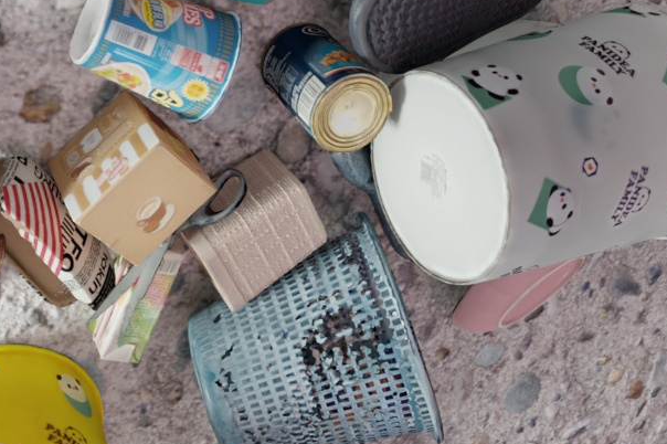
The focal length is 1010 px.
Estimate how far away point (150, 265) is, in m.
0.85
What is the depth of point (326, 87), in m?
0.84
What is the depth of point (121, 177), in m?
0.80
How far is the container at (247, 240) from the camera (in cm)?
92.3
